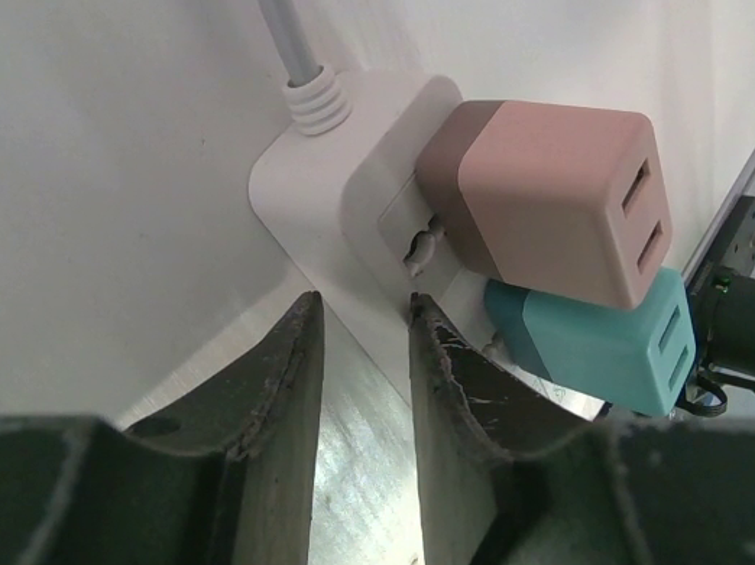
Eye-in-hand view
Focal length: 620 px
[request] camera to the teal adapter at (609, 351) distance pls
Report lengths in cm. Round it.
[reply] Approximately 15cm.
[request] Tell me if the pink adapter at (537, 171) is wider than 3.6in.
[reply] No.
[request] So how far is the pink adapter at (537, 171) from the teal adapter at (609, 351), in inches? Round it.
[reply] Approximately 2in.
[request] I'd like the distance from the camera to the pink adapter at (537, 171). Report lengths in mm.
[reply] Approximately 121mm.
